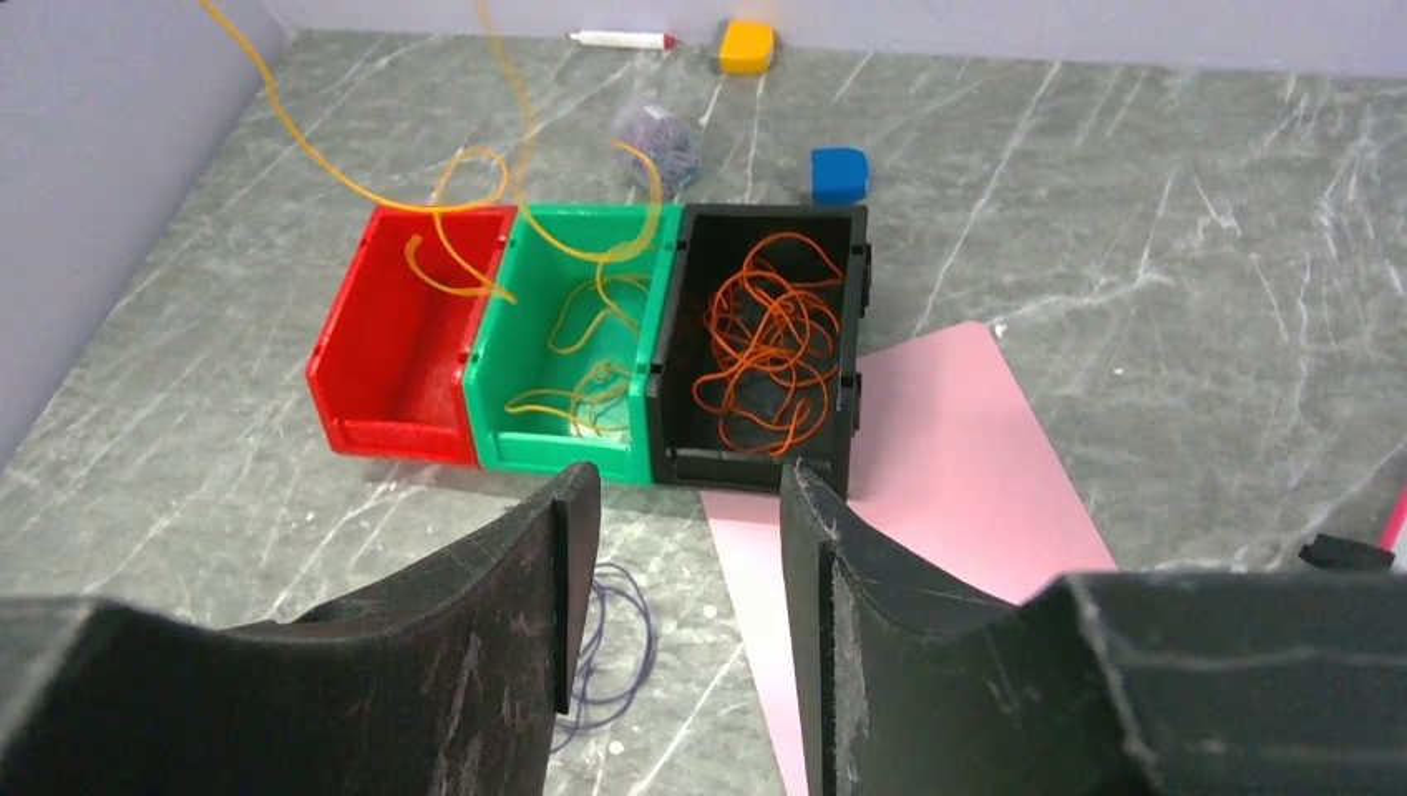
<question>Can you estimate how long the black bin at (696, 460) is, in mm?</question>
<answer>181 mm</answer>
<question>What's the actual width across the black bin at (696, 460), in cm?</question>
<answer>11.8 cm</answer>
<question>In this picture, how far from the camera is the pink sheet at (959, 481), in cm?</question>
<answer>44.7 cm</answer>
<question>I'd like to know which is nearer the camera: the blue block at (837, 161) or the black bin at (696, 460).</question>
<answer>the black bin</answer>
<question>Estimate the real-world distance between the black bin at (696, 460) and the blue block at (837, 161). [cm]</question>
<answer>26.1 cm</answer>
